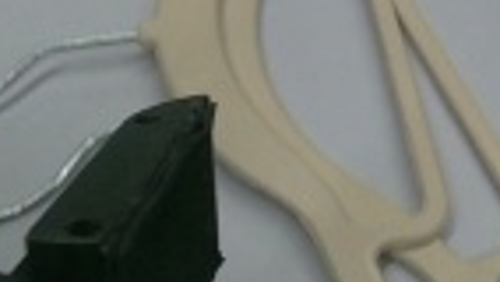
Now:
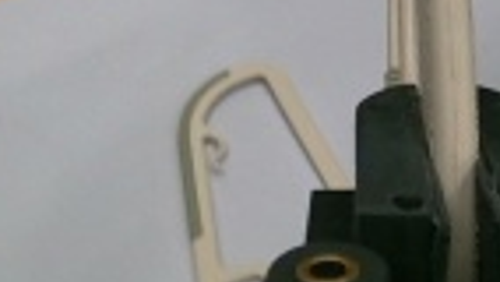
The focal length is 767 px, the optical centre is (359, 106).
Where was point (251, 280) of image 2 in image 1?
out of view
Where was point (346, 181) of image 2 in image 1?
out of view
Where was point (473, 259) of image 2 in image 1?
on the gripper
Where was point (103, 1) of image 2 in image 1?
out of view
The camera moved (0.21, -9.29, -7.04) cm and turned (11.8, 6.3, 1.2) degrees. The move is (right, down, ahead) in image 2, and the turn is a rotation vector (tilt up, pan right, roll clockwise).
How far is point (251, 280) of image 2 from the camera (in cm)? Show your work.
In image 1: out of view, so can't triangulate
Estimated depth ≈ 34.9 cm
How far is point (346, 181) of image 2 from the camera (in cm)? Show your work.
In image 1: out of view, so can't triangulate
Estimated depth ≈ 39.8 cm
